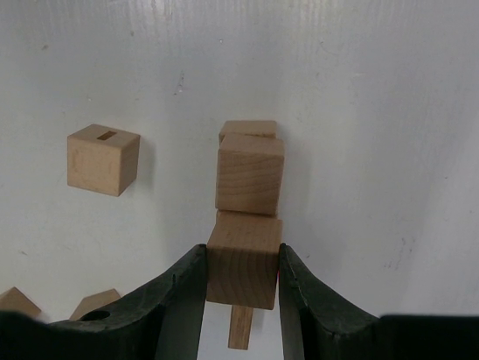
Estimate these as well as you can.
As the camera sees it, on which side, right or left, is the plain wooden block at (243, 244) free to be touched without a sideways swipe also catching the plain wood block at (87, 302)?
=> right
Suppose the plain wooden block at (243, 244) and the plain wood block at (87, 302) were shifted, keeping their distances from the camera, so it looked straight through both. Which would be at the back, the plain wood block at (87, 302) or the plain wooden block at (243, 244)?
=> the plain wood block
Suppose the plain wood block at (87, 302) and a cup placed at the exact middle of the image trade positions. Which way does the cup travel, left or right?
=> left
